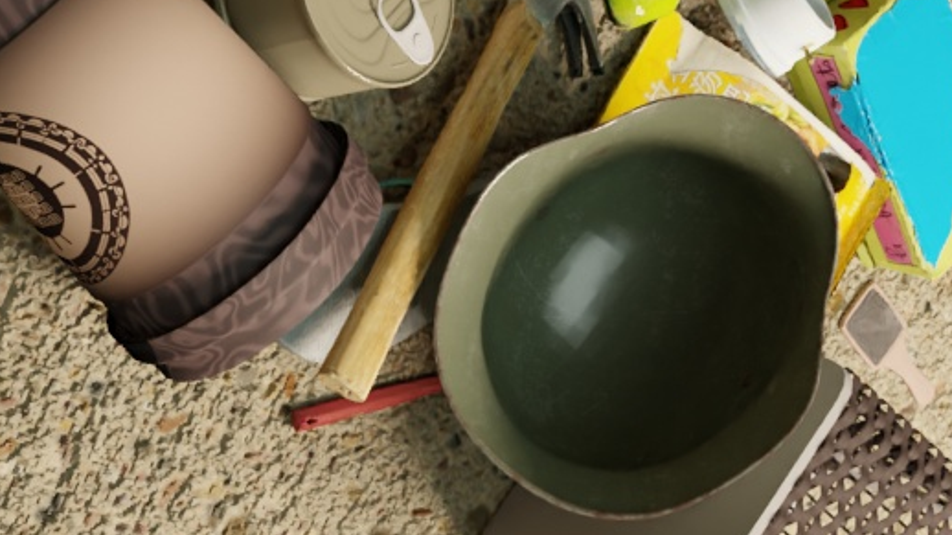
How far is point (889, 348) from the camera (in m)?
1.357
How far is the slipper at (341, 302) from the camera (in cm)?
107.6
